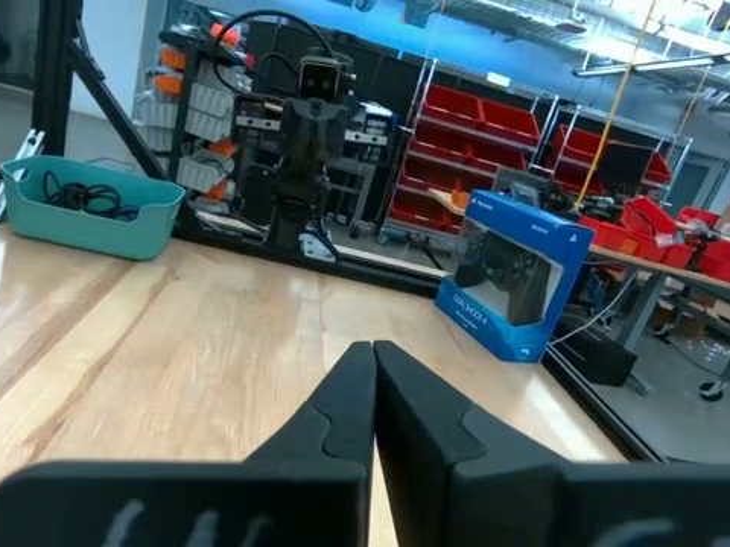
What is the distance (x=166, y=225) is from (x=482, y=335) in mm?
420

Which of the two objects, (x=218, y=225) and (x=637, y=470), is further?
(x=218, y=225)

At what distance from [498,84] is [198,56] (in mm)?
2612

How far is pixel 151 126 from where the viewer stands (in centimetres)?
240.0

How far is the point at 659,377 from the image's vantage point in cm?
311.4

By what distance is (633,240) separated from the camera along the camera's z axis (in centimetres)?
255.0

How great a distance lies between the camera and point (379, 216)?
13.809 feet

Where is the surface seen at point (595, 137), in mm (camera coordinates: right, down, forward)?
(1814, -1081, 4075)

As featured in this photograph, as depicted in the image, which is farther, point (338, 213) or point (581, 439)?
point (338, 213)

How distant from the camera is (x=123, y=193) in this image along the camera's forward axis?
0.648m

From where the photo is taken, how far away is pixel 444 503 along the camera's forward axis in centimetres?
6.2

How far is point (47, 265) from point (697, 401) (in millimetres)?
3355

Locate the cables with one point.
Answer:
[84, 189]

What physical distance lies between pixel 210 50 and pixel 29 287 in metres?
2.222

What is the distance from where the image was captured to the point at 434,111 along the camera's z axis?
3.894 metres

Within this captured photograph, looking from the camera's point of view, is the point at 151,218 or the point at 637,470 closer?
the point at 637,470

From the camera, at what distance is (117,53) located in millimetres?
4309

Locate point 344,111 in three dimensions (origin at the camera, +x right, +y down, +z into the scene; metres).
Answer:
(-0.022, -0.162, 0.495)
